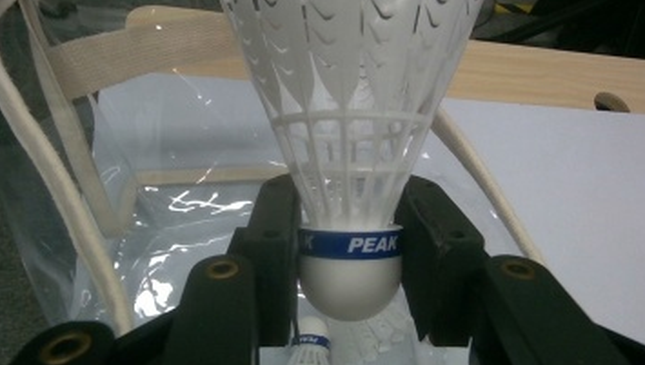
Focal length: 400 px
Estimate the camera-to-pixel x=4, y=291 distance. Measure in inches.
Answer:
It's about 33.8 in away.
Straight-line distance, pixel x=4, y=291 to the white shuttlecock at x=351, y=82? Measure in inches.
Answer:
Best guess: 43.3 in.
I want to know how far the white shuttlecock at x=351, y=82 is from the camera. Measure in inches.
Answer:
3.0 in.
